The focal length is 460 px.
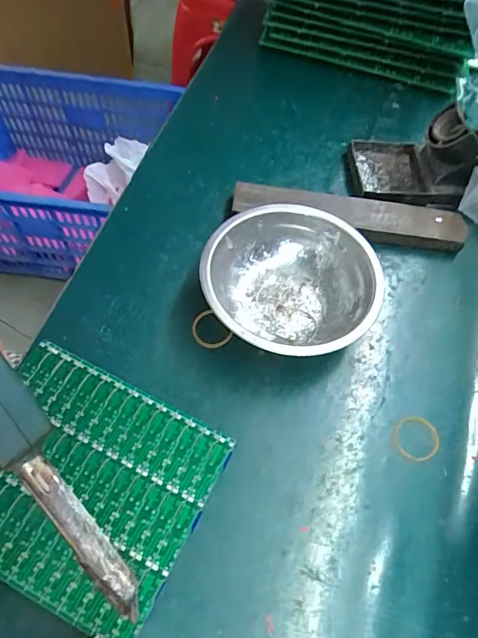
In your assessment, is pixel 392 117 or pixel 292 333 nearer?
pixel 292 333

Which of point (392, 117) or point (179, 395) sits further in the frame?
point (392, 117)

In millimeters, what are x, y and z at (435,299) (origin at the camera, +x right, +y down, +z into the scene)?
(161, -16, 374)

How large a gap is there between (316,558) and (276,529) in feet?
0.093

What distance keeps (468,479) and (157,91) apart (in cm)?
103.3

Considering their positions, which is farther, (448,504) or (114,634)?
(448,504)

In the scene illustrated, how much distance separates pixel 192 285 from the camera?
1.174 feet

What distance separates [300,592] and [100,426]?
0.514ft

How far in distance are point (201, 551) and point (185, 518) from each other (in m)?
0.025

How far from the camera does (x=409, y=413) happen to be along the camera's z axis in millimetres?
322

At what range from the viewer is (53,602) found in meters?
0.244

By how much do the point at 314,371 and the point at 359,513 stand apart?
9.9cm

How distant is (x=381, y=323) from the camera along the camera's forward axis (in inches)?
14.03

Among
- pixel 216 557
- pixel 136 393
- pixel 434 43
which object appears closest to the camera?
pixel 216 557

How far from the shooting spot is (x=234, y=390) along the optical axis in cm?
32.3

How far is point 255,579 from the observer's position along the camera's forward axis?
269 mm

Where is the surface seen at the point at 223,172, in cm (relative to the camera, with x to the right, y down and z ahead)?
(-1.5, -13.7, 42.5)

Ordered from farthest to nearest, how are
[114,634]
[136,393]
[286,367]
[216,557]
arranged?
[286,367]
[136,393]
[216,557]
[114,634]

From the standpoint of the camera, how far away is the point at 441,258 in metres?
0.391

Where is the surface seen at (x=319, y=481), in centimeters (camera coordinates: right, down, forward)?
(5.3, 10.6, 29.7)

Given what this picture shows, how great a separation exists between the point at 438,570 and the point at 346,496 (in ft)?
0.221

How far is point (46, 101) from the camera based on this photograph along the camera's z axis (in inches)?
43.33

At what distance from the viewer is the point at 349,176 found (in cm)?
43.0
